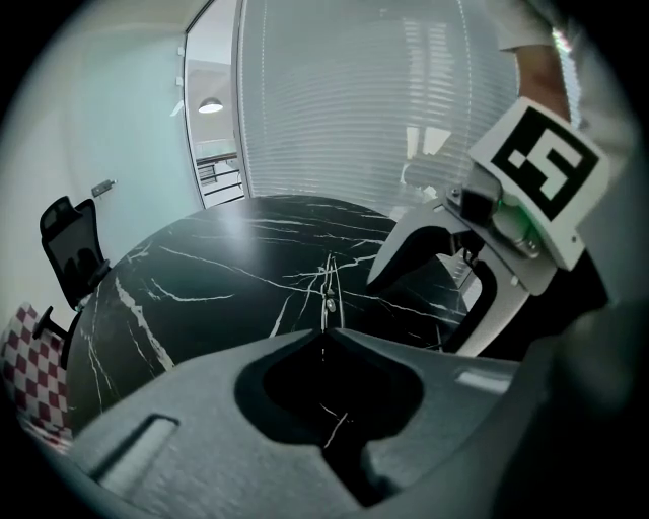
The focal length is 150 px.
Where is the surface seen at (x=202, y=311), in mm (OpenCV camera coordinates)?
(-157, 71, 162)

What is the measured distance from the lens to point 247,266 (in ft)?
0.77

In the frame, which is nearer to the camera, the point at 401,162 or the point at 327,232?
the point at 327,232

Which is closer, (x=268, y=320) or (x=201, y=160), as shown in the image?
(x=268, y=320)

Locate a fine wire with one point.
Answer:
(323,308)

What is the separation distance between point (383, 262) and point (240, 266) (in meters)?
0.22

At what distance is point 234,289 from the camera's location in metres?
0.20

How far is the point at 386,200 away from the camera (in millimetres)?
498

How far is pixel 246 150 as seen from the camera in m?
0.67

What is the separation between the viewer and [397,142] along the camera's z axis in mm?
380

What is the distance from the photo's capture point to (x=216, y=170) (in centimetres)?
159.9

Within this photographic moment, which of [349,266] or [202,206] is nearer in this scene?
[349,266]

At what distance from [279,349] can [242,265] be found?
20.4 centimetres

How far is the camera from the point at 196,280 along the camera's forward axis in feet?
0.67

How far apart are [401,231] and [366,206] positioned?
0.45 meters

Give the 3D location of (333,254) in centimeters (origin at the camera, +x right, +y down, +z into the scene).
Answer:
(1.6, -0.4, 26.2)

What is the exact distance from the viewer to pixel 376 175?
0.47 meters

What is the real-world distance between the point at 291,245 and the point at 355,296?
6.11 inches
